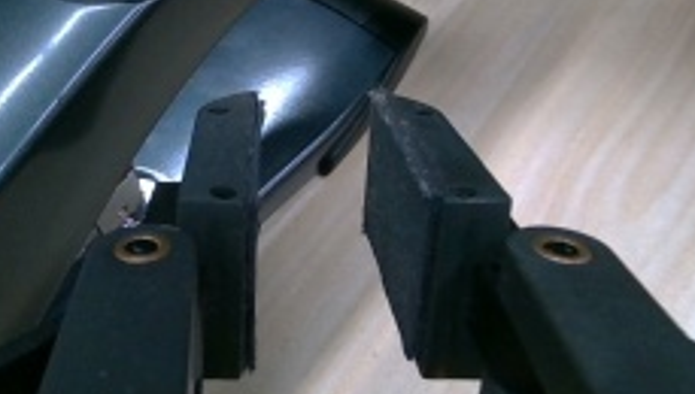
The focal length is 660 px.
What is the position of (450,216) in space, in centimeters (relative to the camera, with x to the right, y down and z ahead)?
(1.2, 0.2, 8.2)

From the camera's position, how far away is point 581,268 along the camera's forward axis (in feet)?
0.25

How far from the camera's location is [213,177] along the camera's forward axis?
3.30 inches

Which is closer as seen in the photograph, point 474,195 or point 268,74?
point 474,195

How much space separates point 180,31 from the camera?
3.93 inches

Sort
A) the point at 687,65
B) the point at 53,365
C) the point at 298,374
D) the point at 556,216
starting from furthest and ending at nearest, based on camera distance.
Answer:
the point at 687,65 > the point at 556,216 > the point at 298,374 > the point at 53,365

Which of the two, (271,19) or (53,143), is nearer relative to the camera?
(53,143)

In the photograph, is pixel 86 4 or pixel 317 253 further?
pixel 317 253

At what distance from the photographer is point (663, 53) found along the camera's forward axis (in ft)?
0.68

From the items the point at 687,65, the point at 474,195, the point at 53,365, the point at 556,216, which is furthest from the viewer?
the point at 687,65

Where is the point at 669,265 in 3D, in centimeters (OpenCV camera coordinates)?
(7.9, 1.7, 17.5)

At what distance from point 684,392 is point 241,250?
0.05m

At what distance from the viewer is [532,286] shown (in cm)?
7.2

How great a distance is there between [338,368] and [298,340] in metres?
0.01

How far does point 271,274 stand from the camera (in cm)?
16.6

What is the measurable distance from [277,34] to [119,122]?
8.8 cm

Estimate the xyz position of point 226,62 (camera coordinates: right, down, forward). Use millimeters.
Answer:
(-33, -36, 173)

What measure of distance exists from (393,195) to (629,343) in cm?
4.0

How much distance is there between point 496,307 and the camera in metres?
0.08

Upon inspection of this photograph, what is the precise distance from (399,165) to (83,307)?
1.89 inches

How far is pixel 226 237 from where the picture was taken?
0.08m

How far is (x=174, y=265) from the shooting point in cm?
7.2
